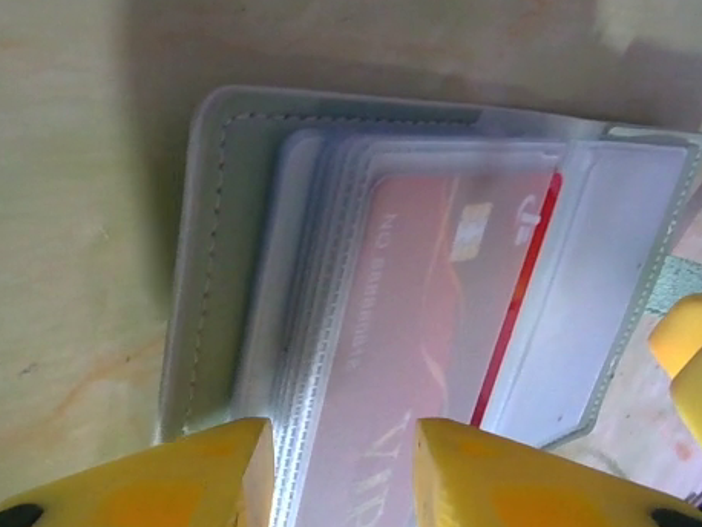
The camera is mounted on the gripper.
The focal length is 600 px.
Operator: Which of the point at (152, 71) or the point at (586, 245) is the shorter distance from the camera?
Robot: The point at (152, 71).
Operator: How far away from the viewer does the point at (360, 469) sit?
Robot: Around 11.5 cm.
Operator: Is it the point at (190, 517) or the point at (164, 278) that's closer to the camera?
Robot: The point at (190, 517).
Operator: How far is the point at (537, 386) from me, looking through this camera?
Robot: Around 16.5 cm.
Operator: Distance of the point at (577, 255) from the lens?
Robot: Around 14.8 cm.
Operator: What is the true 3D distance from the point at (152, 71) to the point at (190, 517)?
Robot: Around 5.1 cm.
